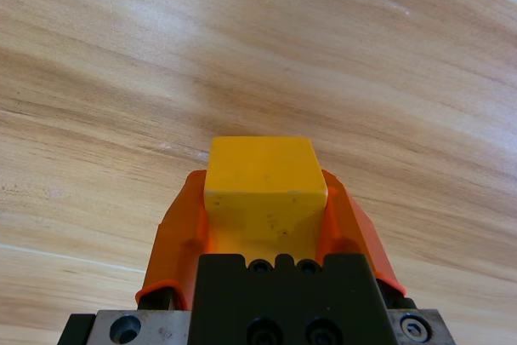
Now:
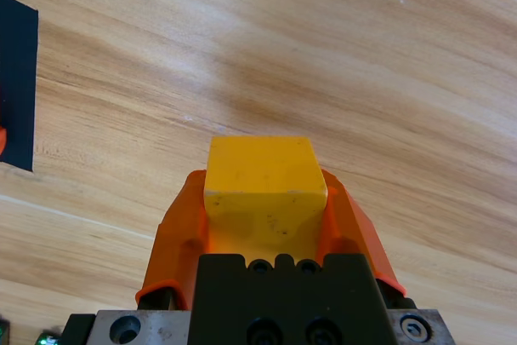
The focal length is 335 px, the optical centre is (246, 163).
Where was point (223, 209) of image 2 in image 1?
moved
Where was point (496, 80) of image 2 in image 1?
[504, 96]
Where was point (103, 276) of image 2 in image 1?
[80, 309]
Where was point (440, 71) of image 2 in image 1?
[446, 87]
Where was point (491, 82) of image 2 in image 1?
[500, 98]
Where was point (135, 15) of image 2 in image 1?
[96, 33]
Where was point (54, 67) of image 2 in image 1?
[2, 95]
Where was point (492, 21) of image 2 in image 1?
[505, 34]
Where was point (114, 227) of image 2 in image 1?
[89, 261]
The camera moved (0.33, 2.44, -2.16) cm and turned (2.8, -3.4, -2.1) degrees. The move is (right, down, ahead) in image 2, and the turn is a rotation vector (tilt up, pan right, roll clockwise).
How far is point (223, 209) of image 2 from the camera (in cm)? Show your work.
Same point in image 1: it moved, so can't triangulate
Depth by eye ≈ 11.5 cm
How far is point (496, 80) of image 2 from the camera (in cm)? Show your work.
Same point in image 1: (504, 96)
Lens distortion: small
With the camera's turn undone = (504, 96) rotated by (-2.8, 3.4, 2.1) degrees = (537, 120)
Disparity in x = 537 − 496 = 41 px
Pixels from centre = 537 − 246 = 291 px
Depth = (focal length × move right − pixels from centre × move ahead) / disparity = (335 × 0.33 − 291 × (-2.16)) / 41 = (110.55 − (-628.56)) / 41 = 739.11 / 41 = 18.0 cm
